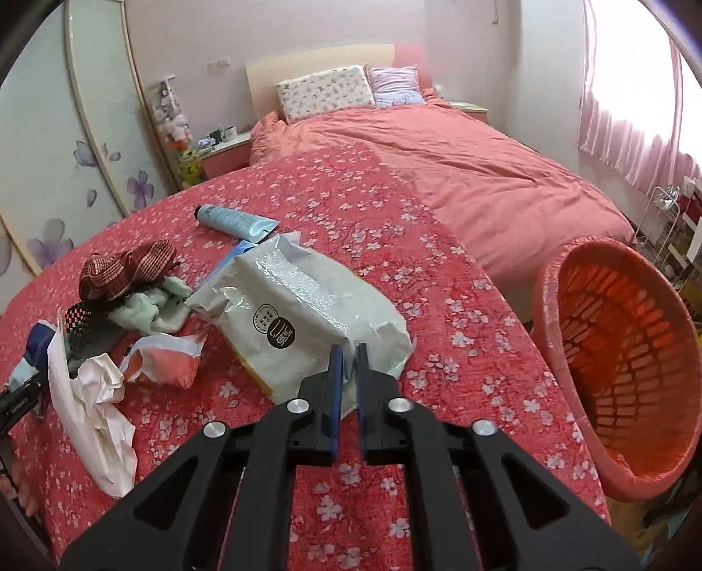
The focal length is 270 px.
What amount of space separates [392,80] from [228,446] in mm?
2243

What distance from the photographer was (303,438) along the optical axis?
0.216ft

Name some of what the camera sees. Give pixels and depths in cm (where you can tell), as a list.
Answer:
- bedspread [439,308]: 16.4 cm
- red mesh basket [614,352]
- large white plastic bag [299,308]: 12.6 cm
- blue tube [237,220]: 23.8 cm

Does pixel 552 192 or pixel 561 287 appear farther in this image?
pixel 552 192

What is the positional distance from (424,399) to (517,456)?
3.03 inches

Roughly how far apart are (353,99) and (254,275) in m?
1.938

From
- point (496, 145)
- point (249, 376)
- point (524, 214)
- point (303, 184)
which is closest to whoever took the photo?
point (249, 376)

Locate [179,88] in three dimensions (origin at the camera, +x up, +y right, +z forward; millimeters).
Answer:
(1487, -1283, 1310)

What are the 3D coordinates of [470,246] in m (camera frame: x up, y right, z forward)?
(0.089, 0.263, 0.553)

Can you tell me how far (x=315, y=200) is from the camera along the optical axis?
0.886ft

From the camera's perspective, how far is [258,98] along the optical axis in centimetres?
154.1

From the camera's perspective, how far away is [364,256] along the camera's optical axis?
0.668 feet

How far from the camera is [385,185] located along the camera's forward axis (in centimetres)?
27.8

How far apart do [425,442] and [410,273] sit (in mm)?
138

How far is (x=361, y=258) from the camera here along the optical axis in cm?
20.2

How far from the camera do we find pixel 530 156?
37.23 inches

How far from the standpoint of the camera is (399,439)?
67 millimetres

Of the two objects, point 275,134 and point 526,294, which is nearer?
point 526,294
